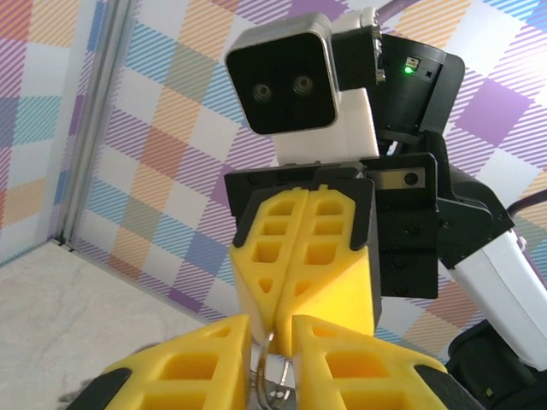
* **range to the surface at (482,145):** 59.2 cm
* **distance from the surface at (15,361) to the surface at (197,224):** 39.3 cm
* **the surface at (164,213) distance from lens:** 77.0 cm
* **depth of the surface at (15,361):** 52.3 cm
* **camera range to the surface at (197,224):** 76.3 cm
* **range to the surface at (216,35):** 61.9 cm
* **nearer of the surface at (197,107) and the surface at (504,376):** The surface at (504,376)
